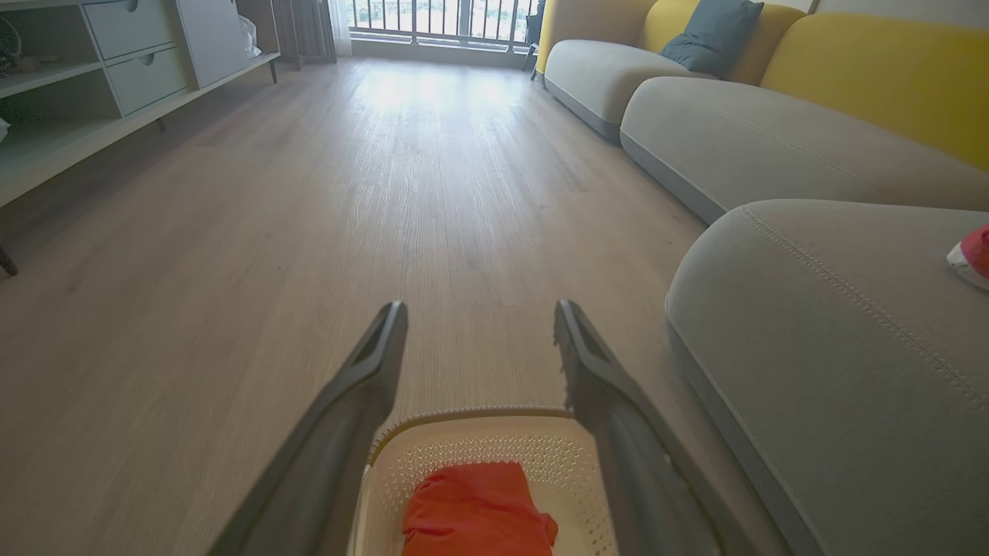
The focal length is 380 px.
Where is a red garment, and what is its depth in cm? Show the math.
Location: (478, 512)
Endpoints: (406, 508), (537, 508)
Span in the image = 537 - 406 = 131 px
Physical span ~ 16.0 cm
Depth = focal length * physical span / span in the image = 380 * 16.0 / 131 = 46.4 cm
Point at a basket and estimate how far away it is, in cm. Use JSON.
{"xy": [471, 420], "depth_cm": 44.4}
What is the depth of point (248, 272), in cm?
81.2
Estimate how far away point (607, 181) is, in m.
1.42
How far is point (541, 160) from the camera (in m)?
1.52
